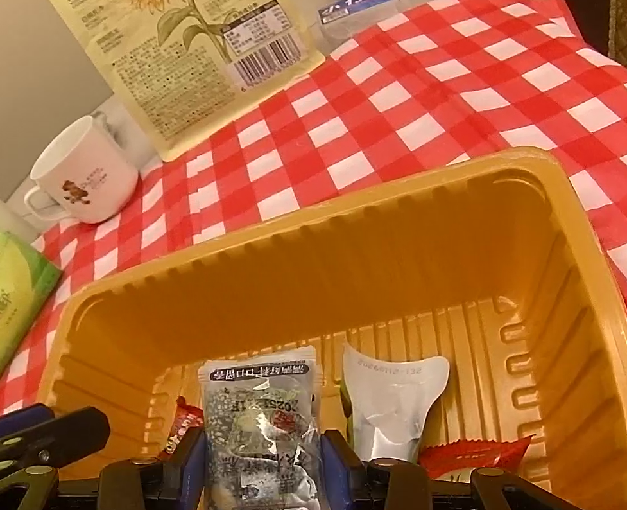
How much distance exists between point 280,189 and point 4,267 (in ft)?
0.84

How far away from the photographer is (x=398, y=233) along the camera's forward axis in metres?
0.21

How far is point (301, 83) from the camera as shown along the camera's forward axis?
1.421 feet

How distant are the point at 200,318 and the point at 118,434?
8.3 cm

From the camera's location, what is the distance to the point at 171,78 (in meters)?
0.42

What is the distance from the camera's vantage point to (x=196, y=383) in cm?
26.6

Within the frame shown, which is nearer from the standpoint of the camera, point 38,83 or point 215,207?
point 215,207

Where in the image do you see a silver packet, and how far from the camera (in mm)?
(393, 407), 190 mm

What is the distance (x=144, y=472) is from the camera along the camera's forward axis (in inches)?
3.39

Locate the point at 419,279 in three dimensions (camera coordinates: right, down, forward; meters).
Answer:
(0.050, 0.011, 0.225)

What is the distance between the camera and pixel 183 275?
0.784 ft

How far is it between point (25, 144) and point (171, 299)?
44.27 inches

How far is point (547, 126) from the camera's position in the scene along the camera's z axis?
0.912 feet

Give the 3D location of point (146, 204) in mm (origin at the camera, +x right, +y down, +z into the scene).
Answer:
(-153, -49, 425)

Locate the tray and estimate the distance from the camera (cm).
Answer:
(393, 240), 21.3 cm

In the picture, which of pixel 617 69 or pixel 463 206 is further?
pixel 617 69

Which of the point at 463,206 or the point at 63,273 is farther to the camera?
the point at 63,273

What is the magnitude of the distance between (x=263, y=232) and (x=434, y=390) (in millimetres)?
105

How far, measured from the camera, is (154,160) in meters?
0.47
